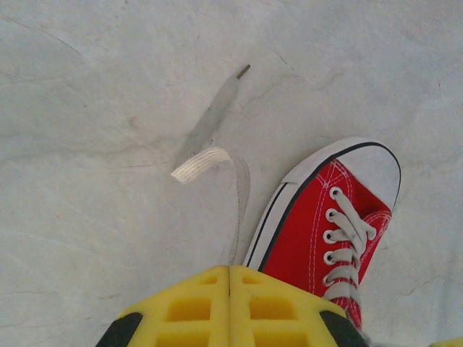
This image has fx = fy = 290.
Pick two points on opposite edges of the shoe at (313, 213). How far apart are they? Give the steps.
Physical span: about 9.2 cm
Edge pixels: (272, 197), (380, 239)
Span in the image = sqrt((380 - 272)^2 + (239 - 197)^2) = 116 px
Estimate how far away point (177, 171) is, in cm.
20.0
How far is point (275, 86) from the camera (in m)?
0.243
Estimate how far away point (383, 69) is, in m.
0.303
